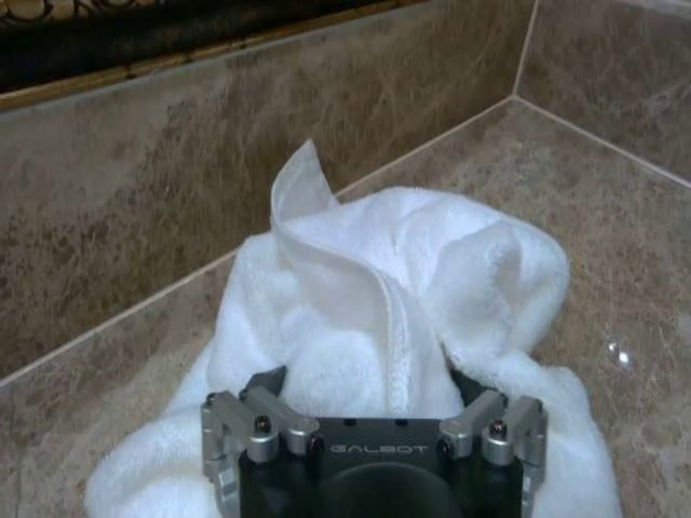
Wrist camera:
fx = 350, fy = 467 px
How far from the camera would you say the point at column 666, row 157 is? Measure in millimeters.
373 mm

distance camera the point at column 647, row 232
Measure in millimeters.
314 mm

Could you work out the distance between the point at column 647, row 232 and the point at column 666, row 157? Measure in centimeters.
11.1 cm

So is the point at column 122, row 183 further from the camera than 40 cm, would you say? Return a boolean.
false

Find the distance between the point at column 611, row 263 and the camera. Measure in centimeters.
28.9 cm

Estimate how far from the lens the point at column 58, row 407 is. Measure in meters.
0.199 m

